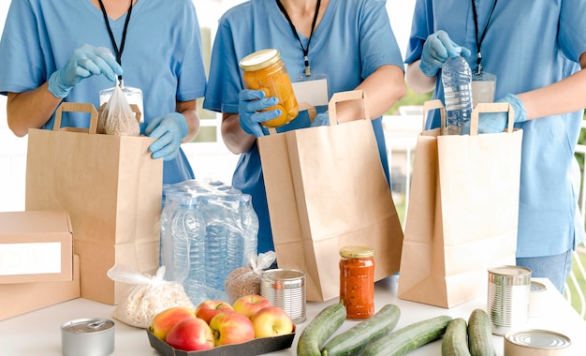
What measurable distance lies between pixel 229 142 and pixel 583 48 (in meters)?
1.01

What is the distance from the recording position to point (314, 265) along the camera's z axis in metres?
1.38

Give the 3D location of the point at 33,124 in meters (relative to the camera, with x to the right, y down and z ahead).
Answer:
(-0.74, -0.15, 1.80)

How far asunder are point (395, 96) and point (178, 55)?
0.69 metres

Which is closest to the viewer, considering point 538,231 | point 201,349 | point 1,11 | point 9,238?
point 201,349

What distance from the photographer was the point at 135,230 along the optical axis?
1.42 m

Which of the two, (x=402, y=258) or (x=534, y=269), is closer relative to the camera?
(x=402, y=258)

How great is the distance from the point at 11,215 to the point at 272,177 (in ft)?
1.94

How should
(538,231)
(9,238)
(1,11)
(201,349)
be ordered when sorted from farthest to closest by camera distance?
(1,11)
(538,231)
(9,238)
(201,349)

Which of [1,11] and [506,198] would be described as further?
[1,11]

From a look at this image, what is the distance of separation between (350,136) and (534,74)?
0.64 m

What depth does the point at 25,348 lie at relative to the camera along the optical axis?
1.17m

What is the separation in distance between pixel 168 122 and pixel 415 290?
0.71m

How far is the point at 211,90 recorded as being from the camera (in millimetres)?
1925

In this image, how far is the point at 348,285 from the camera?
1300 millimetres

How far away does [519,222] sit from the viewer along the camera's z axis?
1732 mm

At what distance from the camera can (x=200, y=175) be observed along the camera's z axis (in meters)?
4.76

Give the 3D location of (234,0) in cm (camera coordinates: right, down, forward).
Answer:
(-44, -135, 478)

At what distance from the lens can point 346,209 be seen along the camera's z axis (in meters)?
1.42

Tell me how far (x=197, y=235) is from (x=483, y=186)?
0.64 metres

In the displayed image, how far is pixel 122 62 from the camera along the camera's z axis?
1.85 m

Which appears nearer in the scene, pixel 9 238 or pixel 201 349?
pixel 201 349

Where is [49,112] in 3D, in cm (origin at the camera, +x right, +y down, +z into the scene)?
(-69, -18, 177)
